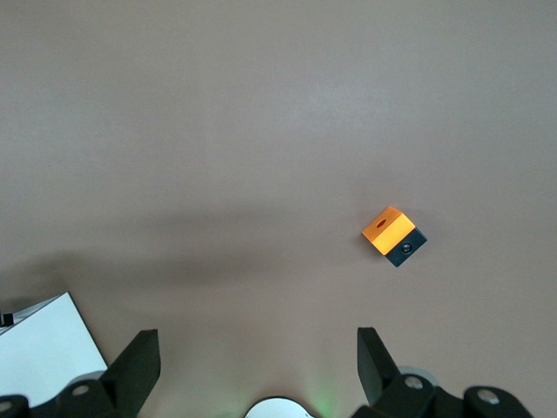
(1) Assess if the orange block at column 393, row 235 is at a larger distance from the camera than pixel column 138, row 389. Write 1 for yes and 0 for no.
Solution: 1
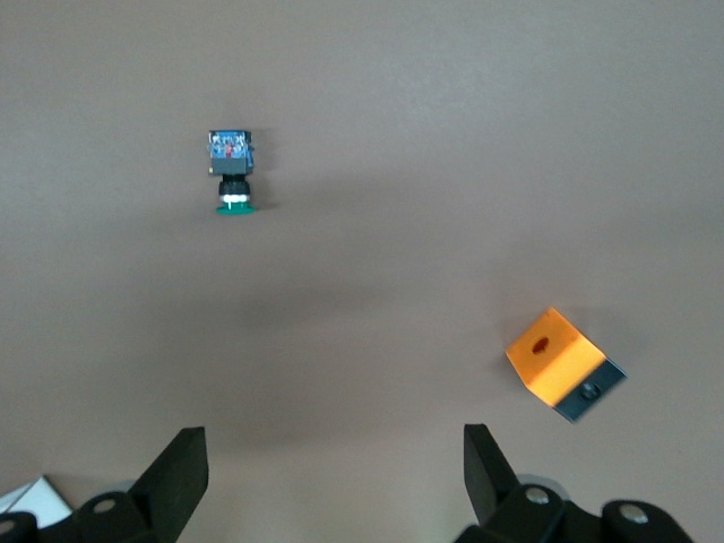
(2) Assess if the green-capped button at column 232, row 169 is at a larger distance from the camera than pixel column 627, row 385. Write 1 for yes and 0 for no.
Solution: 0
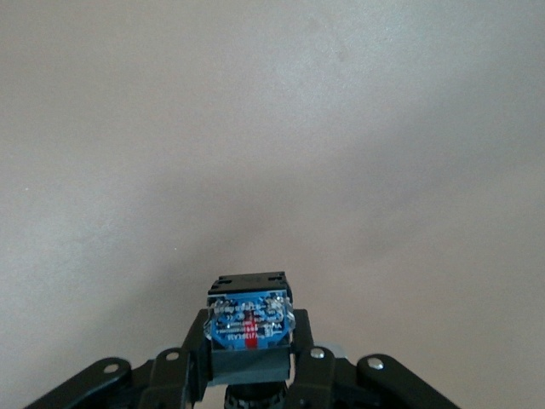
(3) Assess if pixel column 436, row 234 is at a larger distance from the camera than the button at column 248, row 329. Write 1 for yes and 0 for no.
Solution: 1
